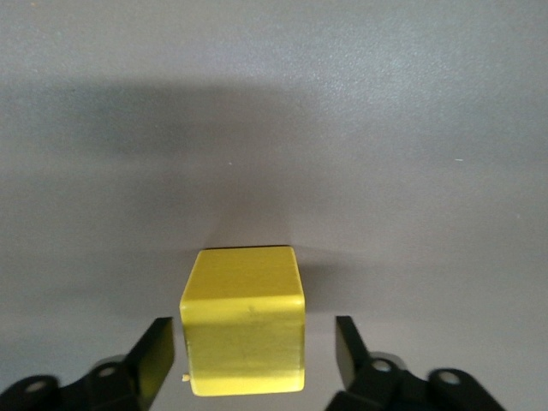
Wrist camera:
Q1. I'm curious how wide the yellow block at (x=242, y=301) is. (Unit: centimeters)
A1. 4.8

